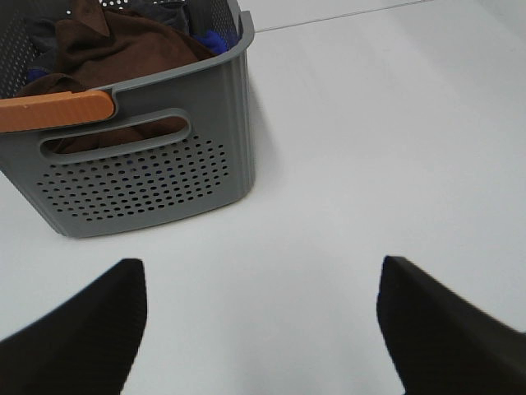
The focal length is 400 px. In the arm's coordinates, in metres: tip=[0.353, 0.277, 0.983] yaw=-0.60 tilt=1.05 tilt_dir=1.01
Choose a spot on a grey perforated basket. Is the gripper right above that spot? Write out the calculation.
Grey perforated basket: pixel (139, 172)
Where the gripper would land: below the image
Gap right in the image ≈ -0.118 m
Gap up in the image ≈ 0.187 m
Image right, in the arm's axes = (cos(yaw), sin(yaw)) = (cos(-0.60), sin(-0.60)) = (0.825, -0.565)
Image up, in the arm's axes = (-sin(yaw), cos(yaw)) = (0.565, 0.825)
Move = gap right · image right + gap up · image up = -0.118 · (0.825, -0.565) + 0.187 · (0.565, 0.825) = (0.008, 0.221) m
Target = tip + move = (0.353, 0.277) + (0.008, 0.221) = (0.361, 0.498) m
Distance to move = √(0.008² + 0.221²) = 0.221 m
Lined up (within 0.02 m)? 0.221 ≥ 0.02, so no
